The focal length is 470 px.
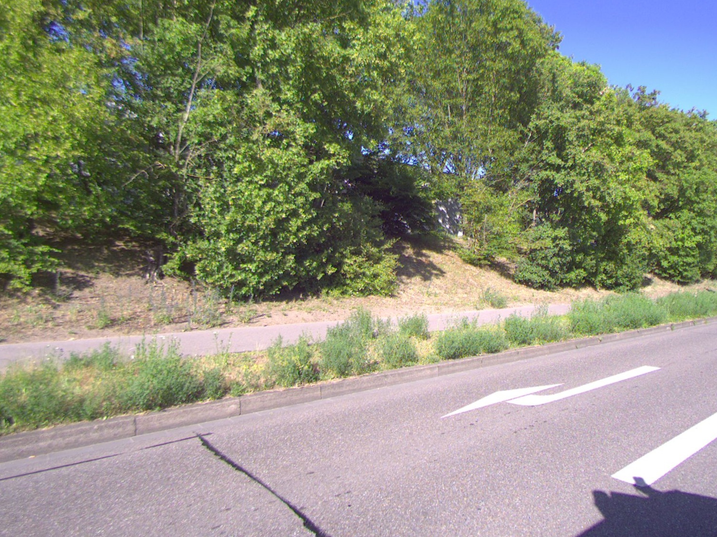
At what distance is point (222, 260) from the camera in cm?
1098

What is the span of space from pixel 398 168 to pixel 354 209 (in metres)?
5.37

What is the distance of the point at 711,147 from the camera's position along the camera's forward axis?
26250mm

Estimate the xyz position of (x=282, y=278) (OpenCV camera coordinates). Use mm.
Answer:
(-1713, 229, 10943)

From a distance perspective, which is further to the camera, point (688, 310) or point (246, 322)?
point (688, 310)

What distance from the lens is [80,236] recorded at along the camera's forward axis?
1144 cm

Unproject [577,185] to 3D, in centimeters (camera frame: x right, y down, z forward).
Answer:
(719, -265, 1515)

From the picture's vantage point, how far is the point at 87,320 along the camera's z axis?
8.50 meters

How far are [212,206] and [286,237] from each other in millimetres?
1647

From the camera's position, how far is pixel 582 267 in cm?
1870

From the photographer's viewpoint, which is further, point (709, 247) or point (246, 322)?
point (709, 247)

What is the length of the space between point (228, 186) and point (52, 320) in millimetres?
3697

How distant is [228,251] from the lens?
1028 cm

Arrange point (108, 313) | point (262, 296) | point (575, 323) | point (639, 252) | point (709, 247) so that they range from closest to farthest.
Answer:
point (108, 313) < point (575, 323) < point (262, 296) < point (639, 252) < point (709, 247)

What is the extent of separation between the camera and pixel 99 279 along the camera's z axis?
394 inches

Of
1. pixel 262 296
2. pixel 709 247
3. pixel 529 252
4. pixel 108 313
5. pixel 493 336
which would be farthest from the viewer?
pixel 709 247

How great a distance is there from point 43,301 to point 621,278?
68.7 ft

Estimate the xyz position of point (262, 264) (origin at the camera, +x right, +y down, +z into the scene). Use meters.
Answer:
(-2.06, -0.08, 10.47)

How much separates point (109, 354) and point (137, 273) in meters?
5.06

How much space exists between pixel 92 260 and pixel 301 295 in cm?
449

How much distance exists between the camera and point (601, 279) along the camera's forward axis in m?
20.0

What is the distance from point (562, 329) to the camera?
948 centimetres

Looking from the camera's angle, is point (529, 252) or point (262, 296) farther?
point (529, 252)
